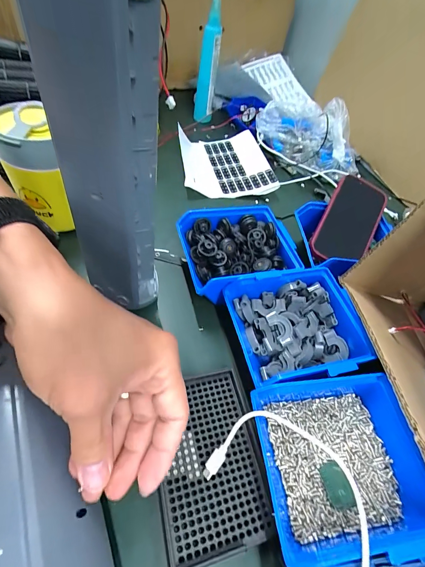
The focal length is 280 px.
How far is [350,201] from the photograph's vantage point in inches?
25.42

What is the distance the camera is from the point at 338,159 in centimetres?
58.6

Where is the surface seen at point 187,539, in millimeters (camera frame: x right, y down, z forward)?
(-19, 191, 212)

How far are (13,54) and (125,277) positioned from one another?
1.705 ft

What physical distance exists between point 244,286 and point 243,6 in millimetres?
801

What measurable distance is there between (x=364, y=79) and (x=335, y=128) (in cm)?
39.2

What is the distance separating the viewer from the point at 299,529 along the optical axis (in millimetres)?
218

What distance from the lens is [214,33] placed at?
56.4 cm

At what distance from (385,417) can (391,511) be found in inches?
2.84

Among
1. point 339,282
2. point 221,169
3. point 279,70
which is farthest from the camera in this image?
point 279,70

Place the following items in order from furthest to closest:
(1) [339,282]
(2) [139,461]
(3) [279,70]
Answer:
1. (3) [279,70]
2. (1) [339,282]
3. (2) [139,461]

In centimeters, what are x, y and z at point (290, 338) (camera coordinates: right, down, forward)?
(8.7, 6.2, 31.6)

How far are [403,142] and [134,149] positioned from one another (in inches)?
40.76

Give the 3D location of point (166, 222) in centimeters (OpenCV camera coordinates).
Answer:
(-6.6, -8.7, 41.1)

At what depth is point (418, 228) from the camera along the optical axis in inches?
10.76

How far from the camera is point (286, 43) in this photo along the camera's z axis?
2.832ft

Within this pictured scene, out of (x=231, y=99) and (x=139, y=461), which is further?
(x=231, y=99)

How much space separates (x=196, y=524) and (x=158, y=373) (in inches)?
5.30

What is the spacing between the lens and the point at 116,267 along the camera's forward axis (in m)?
0.283

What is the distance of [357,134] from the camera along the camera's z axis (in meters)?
0.894

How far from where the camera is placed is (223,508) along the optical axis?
0.227m

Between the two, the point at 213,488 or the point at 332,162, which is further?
the point at 332,162

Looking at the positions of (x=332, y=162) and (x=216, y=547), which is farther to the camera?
(x=332, y=162)
